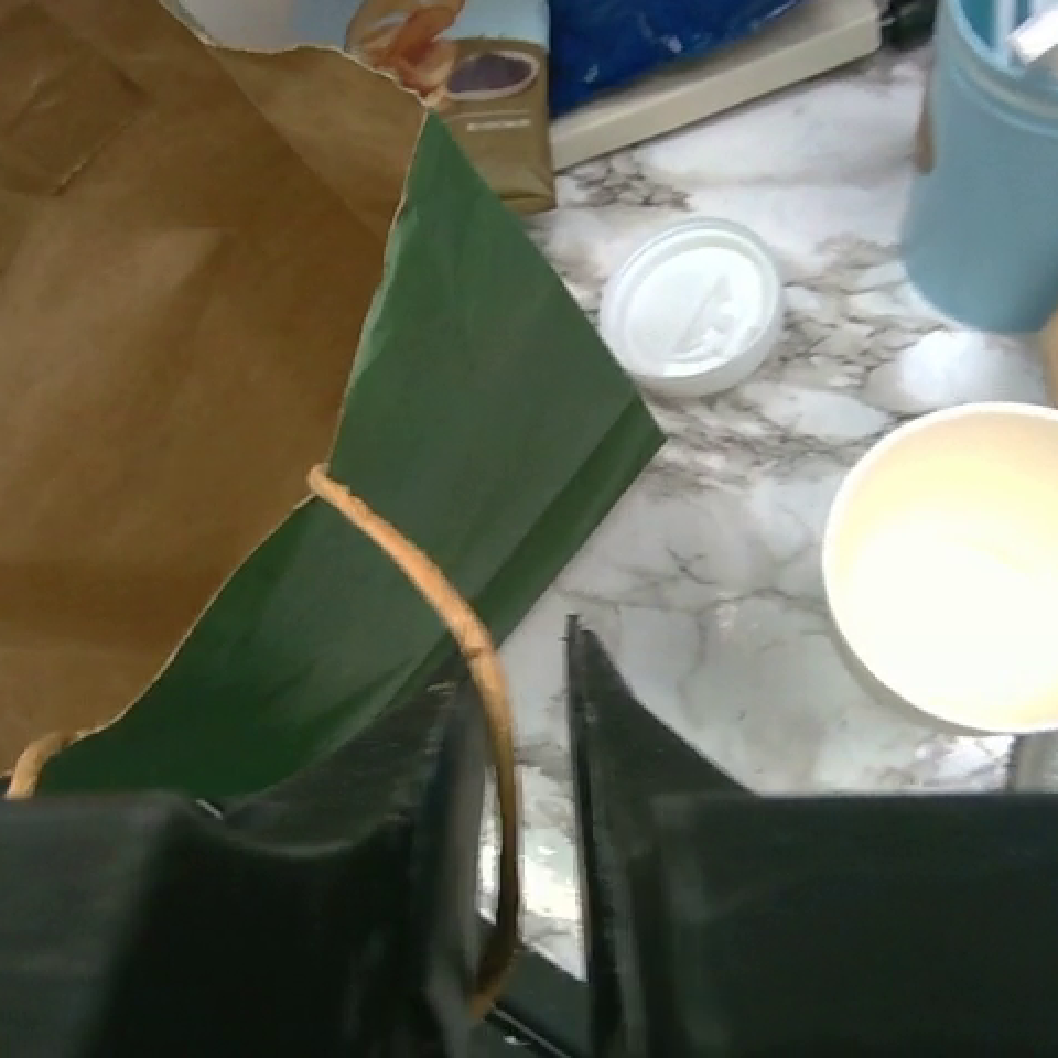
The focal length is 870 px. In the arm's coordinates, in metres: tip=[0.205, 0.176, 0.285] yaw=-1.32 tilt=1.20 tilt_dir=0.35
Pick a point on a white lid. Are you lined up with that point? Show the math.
White lid: at (693, 309)
Spot straight below the gripper: (699, 750)
Gap right in the image ≈ 0.012 m
Gap up in the image ≈ 0.216 m
Image right, in the arm's axes = (cos(yaw), sin(yaw)) = (cos(-1.32), sin(-1.32)) = (0.248, -0.969)
Image up, in the arm's axes = (-sin(yaw), cos(yaw)) = (0.969, 0.248)
Move = gap right × image right + gap up × image up = 0.012 × (0.248, -0.969) + 0.216 × (0.969, 0.248) = (0.212, 0.042) m
Goal = tip + move = (0.205, 0.176) + (0.212, 0.042) = (0.417, 0.218) m
Distance to move = √(0.212² + 0.042²) = 0.216 m
Lined up (within 0.02 m)? 0.216 ≥ 0.02, so no
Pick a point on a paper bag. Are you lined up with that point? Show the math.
Paper bag: at (228, 274)
Spot straight below the gripper: (699, 750)
Gap right in the image ≈ -0.115 m
Gap up in the image ≈ 0.134 m
Image right, in the arm's axes = (cos(yaw), sin(yaw)) = (cos(-1.32), sin(-1.32)) = (0.248, -0.969)
Image up, in the arm's axes = (-sin(yaw), cos(yaw)) = (0.969, 0.248)
Move = gap right × image right + gap up × image up = -0.115 × (0.248, -0.969) + 0.134 × (0.969, 0.248) = (0.101, 0.145) m
Goal = tip + move = (0.205, 0.176) + (0.101, 0.145) = (0.306, 0.321) m
Distance to move = √(0.101² + 0.145²) = 0.177 m
Lined up (within 0.02 m)? 0.177 ≥ 0.02, so no
